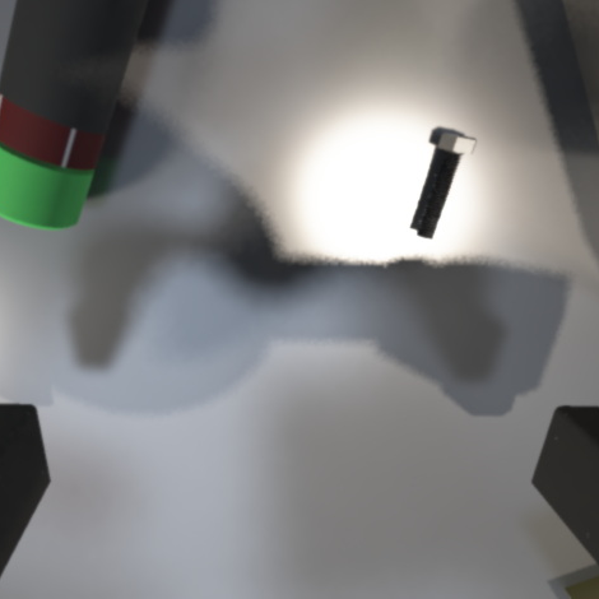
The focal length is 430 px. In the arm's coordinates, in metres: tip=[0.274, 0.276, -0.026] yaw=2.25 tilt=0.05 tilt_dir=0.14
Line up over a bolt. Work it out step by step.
Bolt: at (444, 181)
Where the gripper would land: (287, 388)
Offset right in the picture ≈ 0.028 m
Offset up in the picture ≈ 0.054 m
Picture right, in the arm's axes = (cos(yaw), sin(yaw)) = (cos(2.25), sin(2.25)) = (-0.628, 0.778)
Picture up, in the arm's axes = (-sin(yaw), cos(yaw)) = (-0.778, -0.628)
Move = offset right × picture right + offset up × picture up = 0.028 × (-0.628, 0.778) + 0.054 × (-0.778, -0.628) = (-0.060, -0.012) m
Target = tip + move = (0.274, 0.276) + (-0.060, -0.012) = (0.214, 0.264) m
Distance to move = √((-0.060)² + (-0.012)²) = 0.061 m
Lined up before the move (within 0.02 m)? 0.061 ≥ 0.02, so no
